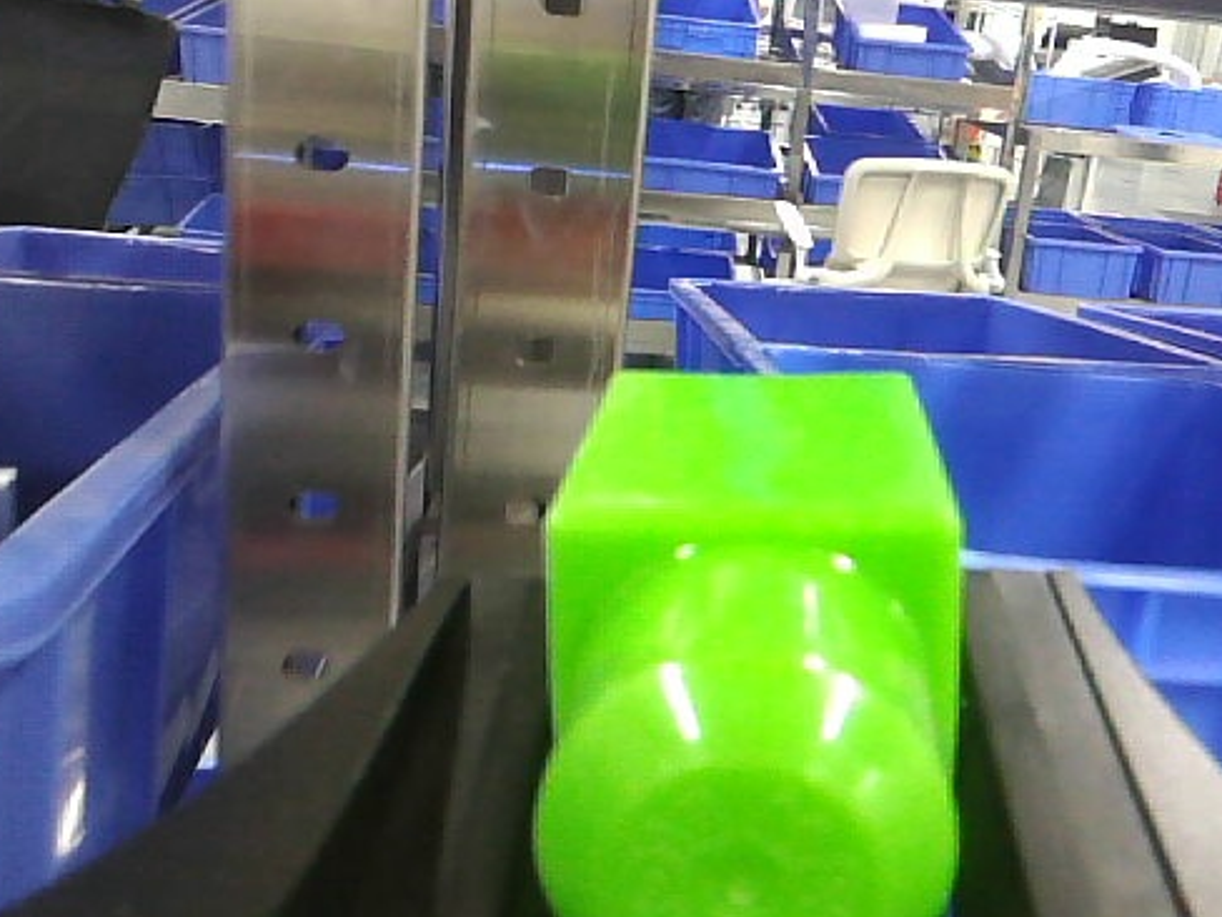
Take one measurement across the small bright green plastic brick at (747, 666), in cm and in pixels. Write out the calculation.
Physical size ~ 3.1 cm
Endpoints: (549, 666), (960, 666)
Size in pixels = 960 - 549 = 411 px
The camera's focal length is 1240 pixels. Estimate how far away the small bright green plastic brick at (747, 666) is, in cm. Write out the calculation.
Depth = focal length * physical size / size in pixels = 1240 * 3.1 / 411 = 9.4 cm
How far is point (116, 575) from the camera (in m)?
0.307
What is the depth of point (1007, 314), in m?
1.118
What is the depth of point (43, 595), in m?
0.264
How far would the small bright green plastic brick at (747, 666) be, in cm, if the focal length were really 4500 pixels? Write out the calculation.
Depth = focal length * physical size / size in pixels = 4500 * 3.1 / 411 = 33.9 cm
